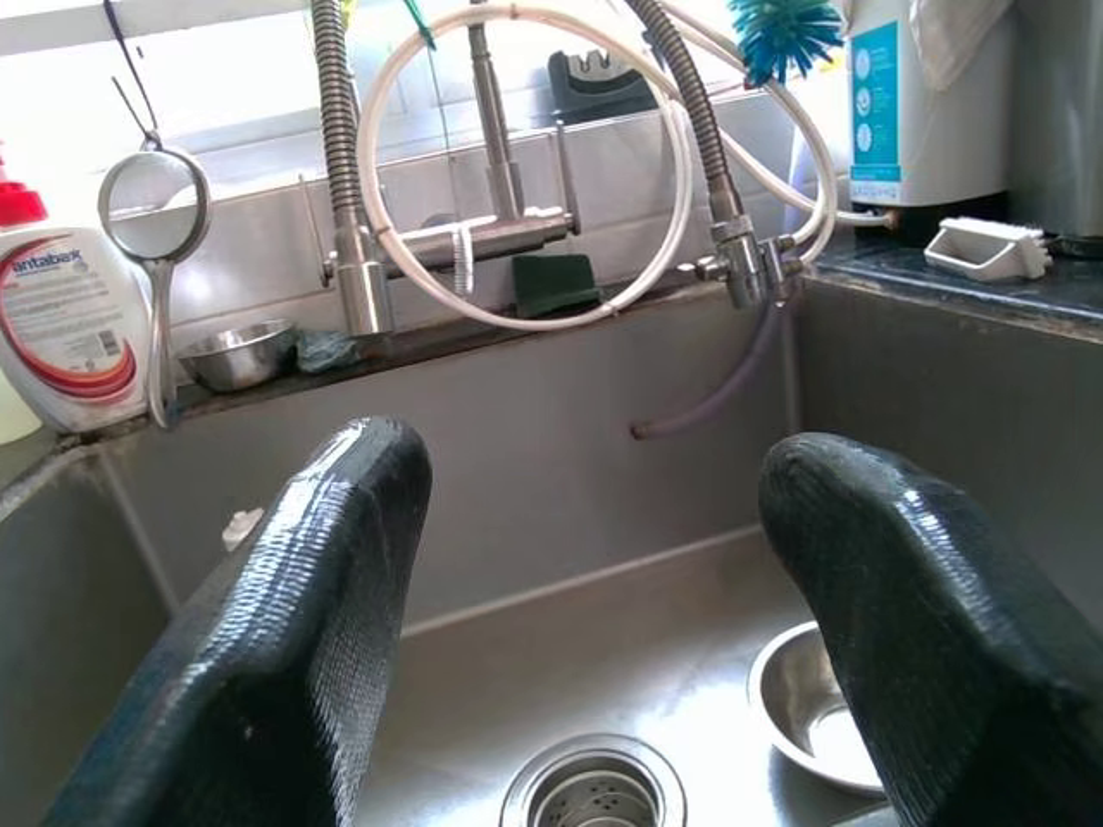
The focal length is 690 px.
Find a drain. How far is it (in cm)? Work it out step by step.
Pixel: (595, 779)
Endpoints: (514, 781), (678, 781)
Apparent size = 678 - 514 = 164 px
Physical size ≈ 9.9 cm
Depth = focal length * physical size / apparent size = 690 * 9.9 / 164 = 41.7 cm
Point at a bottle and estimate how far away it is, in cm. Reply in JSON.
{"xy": [74, 297], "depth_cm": 43.8}
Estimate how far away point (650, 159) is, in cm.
54.7
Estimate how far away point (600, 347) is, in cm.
52.3
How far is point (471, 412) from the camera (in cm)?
51.6
